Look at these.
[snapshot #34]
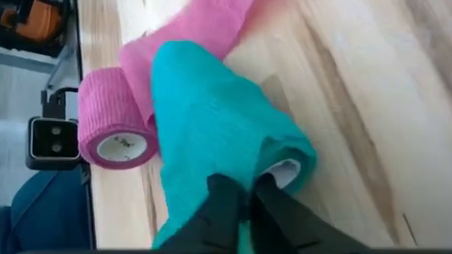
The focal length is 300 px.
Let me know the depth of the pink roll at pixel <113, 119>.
15.8 cm
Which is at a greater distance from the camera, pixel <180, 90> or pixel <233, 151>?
pixel <180, 90>
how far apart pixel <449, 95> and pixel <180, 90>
9.1 cm
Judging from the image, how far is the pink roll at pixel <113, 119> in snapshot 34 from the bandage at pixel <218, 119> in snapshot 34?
7.9 cm
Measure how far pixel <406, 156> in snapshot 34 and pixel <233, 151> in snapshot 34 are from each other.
5.6 cm
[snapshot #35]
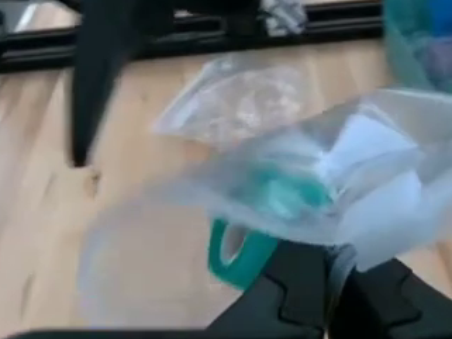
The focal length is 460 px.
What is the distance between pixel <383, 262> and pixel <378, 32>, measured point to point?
62.1 cm
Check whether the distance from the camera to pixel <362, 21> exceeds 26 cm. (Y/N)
Y
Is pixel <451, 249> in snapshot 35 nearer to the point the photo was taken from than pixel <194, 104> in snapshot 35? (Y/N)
Y
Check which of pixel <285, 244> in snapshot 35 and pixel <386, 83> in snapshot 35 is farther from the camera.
pixel <386, 83> in snapshot 35
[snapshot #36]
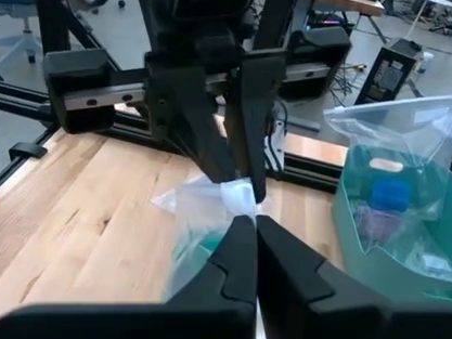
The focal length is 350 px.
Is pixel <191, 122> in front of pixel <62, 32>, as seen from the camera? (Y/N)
Y
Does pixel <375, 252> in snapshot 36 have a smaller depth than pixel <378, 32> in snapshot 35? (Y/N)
Y
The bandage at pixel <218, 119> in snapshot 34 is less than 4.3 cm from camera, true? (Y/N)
N
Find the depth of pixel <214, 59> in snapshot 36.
19.1 cm
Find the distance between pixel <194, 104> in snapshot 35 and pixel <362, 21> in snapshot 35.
27.5 cm
